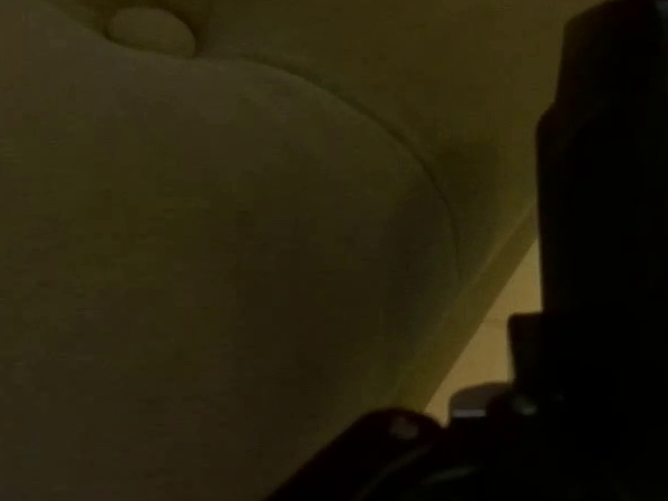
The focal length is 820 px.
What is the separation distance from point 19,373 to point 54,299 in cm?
1.3

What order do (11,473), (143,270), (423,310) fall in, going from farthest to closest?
(423,310)
(143,270)
(11,473)

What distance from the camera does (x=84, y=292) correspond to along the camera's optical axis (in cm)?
14.0

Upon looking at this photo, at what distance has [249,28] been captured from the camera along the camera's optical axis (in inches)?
8.38

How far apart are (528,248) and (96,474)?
0.933ft

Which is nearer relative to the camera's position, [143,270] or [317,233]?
[143,270]

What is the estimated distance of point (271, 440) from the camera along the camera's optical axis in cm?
15.3

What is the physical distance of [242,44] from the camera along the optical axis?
0.210 m

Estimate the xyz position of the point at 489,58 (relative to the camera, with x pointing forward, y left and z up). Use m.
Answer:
(0.218, -0.042, 0.052)

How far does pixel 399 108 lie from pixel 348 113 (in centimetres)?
1.4

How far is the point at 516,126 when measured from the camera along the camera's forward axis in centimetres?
21.9

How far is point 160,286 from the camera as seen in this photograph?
0.146 m

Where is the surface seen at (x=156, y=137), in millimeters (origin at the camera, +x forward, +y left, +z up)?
(164, 33, 21)

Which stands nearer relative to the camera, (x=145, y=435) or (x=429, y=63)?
(x=145, y=435)

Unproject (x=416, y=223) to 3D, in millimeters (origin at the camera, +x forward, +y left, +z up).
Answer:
(187, -19, 6)

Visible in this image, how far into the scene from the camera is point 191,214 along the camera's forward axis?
15.6 centimetres

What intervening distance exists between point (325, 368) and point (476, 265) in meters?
0.068

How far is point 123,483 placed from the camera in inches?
5.25

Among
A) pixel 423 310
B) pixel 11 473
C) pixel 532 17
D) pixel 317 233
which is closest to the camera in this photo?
pixel 11 473

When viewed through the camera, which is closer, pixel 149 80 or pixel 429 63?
pixel 149 80

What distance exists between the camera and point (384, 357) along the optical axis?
181 mm

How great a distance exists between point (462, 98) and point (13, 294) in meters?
0.117

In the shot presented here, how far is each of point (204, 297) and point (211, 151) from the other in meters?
0.033
